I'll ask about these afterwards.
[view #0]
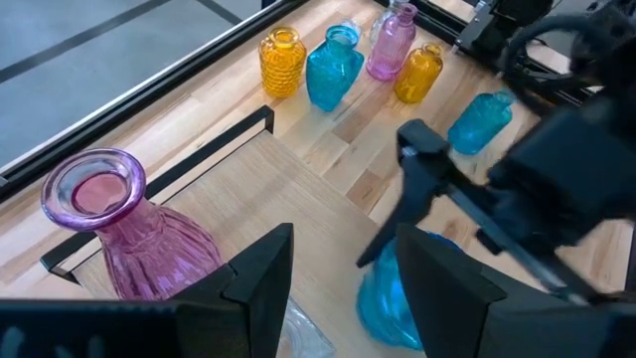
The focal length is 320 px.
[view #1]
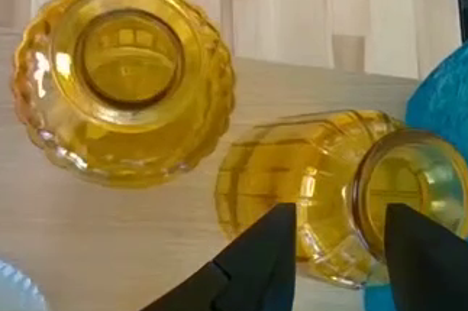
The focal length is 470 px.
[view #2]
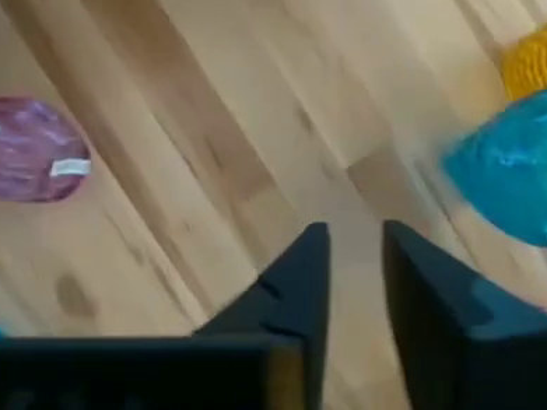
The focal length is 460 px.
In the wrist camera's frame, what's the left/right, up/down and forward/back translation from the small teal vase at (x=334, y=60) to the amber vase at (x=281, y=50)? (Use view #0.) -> 7.6cm left, then 2.0cm up, then 1.1cm forward.
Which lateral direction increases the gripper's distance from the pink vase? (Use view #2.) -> Right.
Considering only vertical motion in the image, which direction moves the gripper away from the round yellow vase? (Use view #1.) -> Down.
